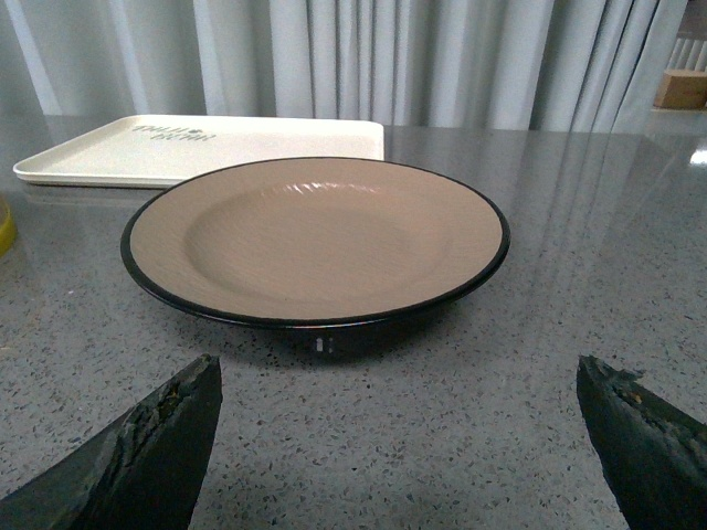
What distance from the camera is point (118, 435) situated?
71mm

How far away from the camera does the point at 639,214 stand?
0.407 m

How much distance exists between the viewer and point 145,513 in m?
0.071

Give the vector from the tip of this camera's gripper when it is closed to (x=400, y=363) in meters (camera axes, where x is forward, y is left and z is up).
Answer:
(0.127, -0.016, -0.026)

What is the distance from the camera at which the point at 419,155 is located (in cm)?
55.5

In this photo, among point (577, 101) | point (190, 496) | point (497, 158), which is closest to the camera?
point (190, 496)

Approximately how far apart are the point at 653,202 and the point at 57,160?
645 millimetres

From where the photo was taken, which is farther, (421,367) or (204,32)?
(204,32)

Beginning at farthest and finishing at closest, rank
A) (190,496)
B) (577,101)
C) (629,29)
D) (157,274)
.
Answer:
(577,101) > (629,29) > (157,274) > (190,496)

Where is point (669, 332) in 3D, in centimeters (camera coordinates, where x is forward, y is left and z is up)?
(25.5, -18.5, -3.7)

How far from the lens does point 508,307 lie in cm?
27.3

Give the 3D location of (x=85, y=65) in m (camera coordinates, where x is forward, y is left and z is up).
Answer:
(0.702, 0.433, 0.331)

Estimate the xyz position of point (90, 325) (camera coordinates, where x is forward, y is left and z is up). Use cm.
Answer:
(25.1, 15.2, -3.2)

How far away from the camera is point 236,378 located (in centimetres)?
21.6

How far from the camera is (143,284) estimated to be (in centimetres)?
20.0

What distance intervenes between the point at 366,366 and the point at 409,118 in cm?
55.6

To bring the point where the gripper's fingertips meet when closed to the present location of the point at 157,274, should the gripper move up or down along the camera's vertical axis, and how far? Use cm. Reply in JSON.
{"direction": "up", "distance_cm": 2.1}

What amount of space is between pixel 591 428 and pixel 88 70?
2.818 feet

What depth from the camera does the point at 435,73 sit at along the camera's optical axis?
669mm

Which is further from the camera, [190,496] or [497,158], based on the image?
[497,158]

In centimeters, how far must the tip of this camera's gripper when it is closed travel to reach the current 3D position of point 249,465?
10.6

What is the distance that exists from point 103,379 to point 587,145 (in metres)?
0.639

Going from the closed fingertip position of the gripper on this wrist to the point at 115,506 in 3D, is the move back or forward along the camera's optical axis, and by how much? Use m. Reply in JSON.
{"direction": "back", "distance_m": 0.037}

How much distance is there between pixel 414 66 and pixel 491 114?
147 mm

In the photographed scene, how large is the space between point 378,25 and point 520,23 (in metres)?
0.201

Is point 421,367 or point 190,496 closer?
point 190,496

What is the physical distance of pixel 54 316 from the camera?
10.15 inches
